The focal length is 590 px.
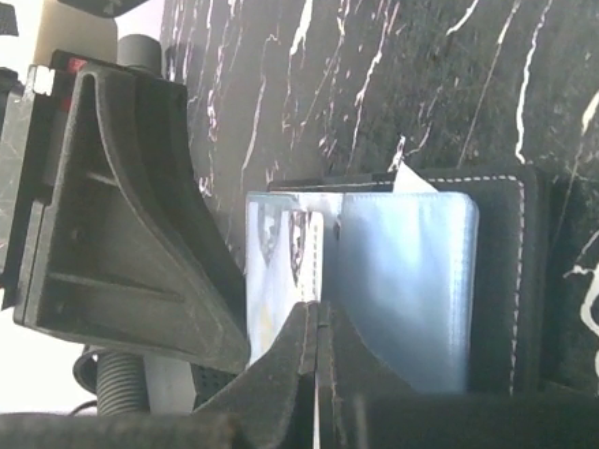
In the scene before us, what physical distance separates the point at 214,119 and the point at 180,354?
183 millimetres

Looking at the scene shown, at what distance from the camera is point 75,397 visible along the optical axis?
81.0cm

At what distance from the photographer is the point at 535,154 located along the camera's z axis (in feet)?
0.40

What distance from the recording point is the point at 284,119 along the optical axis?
259 mm

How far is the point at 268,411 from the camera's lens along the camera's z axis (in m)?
0.08

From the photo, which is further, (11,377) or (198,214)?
(11,377)

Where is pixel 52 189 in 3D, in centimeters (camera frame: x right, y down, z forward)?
(-9.0, -1.3, 22.0)

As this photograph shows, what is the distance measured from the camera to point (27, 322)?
22.0 cm

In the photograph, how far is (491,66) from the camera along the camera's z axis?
0.14m

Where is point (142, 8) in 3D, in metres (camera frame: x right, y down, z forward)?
(-0.159, -0.220, 0.613)

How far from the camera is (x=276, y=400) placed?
0.08m

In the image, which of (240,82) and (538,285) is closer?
(538,285)

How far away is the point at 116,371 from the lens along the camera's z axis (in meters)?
0.41

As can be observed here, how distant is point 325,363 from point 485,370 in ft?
0.14

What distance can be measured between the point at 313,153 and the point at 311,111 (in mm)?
18

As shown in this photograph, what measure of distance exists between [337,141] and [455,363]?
0.10m

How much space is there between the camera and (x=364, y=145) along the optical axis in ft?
0.62

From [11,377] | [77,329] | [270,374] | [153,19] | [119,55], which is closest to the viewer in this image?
[270,374]

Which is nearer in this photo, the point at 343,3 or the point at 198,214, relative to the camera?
the point at 343,3

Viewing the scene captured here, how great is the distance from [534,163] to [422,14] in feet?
0.21

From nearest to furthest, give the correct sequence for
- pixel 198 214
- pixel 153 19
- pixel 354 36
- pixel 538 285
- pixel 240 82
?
1. pixel 538 285
2. pixel 354 36
3. pixel 198 214
4. pixel 240 82
5. pixel 153 19

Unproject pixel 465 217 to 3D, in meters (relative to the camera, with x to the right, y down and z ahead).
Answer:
(0.036, -0.001, 0.125)

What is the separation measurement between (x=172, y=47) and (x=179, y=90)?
0.30 metres
